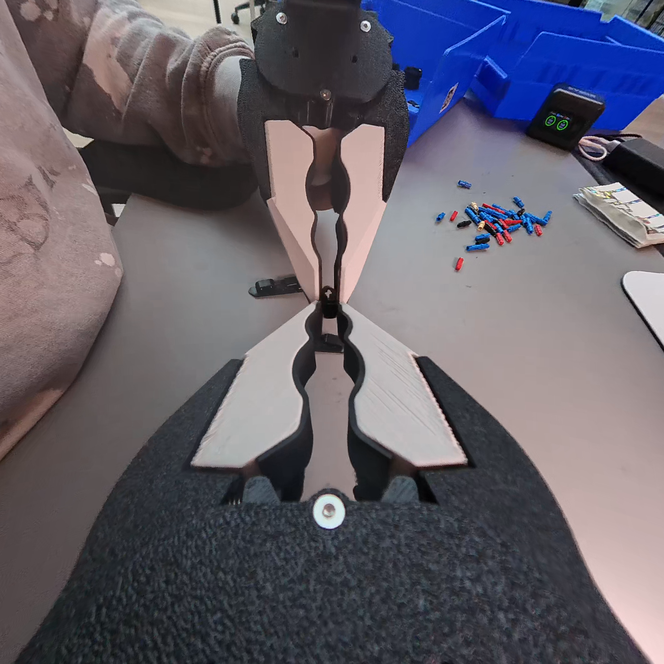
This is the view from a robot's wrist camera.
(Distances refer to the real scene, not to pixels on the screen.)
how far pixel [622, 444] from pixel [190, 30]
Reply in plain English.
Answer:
Roughly 139.9 inches.
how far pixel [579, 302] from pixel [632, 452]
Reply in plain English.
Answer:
Roughly 5.4 inches.
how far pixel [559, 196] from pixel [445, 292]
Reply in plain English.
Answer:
Roughly 10.4 inches.
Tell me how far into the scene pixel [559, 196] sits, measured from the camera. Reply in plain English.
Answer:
About 14.3 inches from the camera.
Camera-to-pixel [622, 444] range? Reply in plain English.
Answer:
I'd estimate 7.8 inches.
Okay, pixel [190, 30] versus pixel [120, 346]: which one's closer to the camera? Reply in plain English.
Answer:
pixel [120, 346]
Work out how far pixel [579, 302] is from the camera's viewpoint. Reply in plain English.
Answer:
It's 10.5 inches away.
